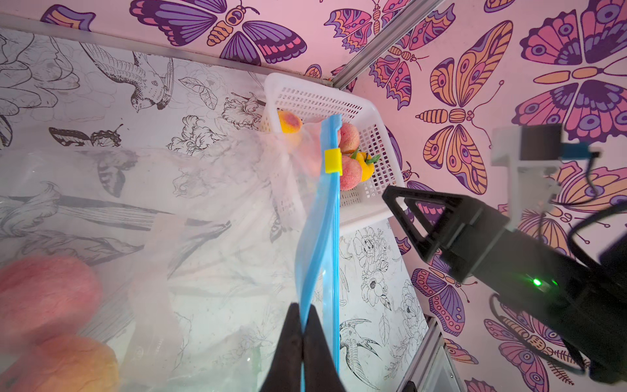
Depth aside, aligning with the white basket at (314, 101) needs a move of 0.9 inches to the right and 1.7 inches up.
Depth-wise, along the approach, the white basket at (314, 101) lies in front of the fingers by 15.2 inches.
